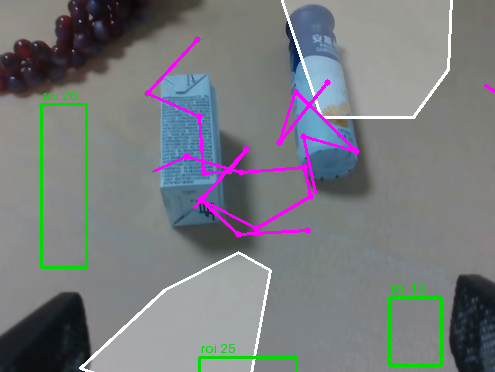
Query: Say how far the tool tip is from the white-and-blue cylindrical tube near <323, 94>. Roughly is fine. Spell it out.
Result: thirty-one centimetres
